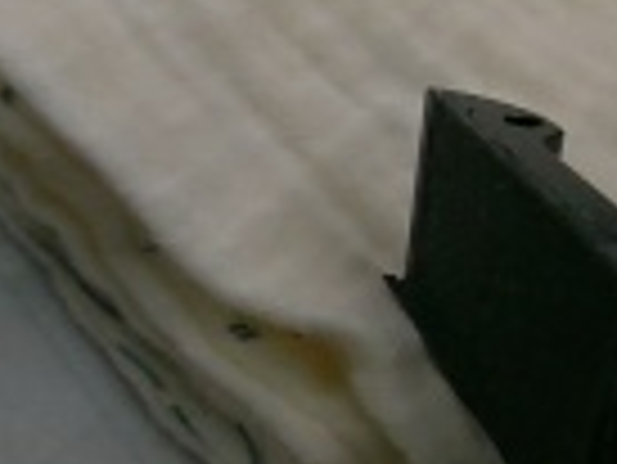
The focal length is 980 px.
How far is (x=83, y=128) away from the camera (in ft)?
0.297

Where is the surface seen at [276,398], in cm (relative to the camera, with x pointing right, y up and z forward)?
(-0.3, -1.5, 9.0)

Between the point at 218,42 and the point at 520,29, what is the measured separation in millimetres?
39

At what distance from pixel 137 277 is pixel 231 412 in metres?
0.017

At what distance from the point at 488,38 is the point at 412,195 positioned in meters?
0.026

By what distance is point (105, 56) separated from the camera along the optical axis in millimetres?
94

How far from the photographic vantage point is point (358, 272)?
0.317 ft

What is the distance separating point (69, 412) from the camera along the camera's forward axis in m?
0.107

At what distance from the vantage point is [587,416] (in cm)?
7.6

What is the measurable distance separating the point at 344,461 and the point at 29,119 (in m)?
0.042

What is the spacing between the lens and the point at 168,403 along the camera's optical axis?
110 millimetres

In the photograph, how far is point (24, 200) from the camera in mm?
108

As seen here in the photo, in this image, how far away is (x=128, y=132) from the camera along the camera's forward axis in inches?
3.64

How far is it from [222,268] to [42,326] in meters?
0.031

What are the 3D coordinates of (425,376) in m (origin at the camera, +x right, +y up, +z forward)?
(0.010, -0.012, 0.093)

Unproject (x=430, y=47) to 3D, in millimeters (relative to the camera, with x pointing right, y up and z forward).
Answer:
(13, 21, 113)

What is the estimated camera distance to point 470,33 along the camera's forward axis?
117 millimetres
